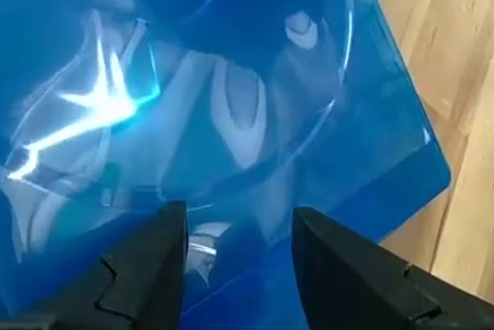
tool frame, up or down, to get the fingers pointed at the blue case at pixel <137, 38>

Move the gripper up.

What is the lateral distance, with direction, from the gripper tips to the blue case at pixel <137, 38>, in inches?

1 inch to the left.

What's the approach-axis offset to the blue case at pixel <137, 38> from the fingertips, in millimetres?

13 millimetres.

